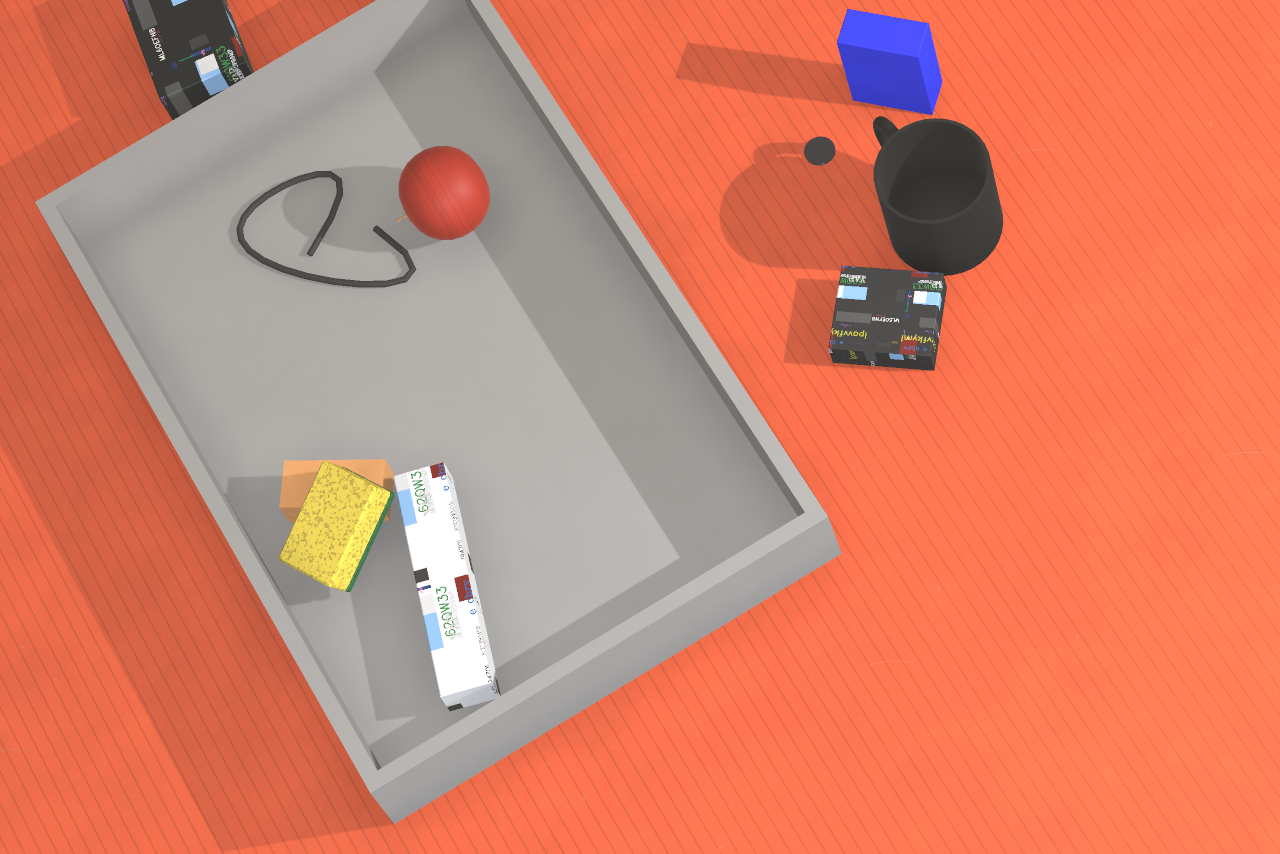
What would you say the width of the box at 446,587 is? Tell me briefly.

0.04 meters or so.

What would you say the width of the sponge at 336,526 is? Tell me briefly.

0.06 meters or so.

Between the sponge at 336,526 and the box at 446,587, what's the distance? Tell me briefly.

Roughly 0.10 meters in a straight line.

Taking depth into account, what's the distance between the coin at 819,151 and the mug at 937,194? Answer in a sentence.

The distance is about 0.11 meters.

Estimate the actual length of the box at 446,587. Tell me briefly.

0.20 meters or so.

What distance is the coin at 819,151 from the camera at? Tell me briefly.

About 3.17 meters from the camera.

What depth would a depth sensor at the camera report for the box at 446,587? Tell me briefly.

About 3.04 meters from the camera.

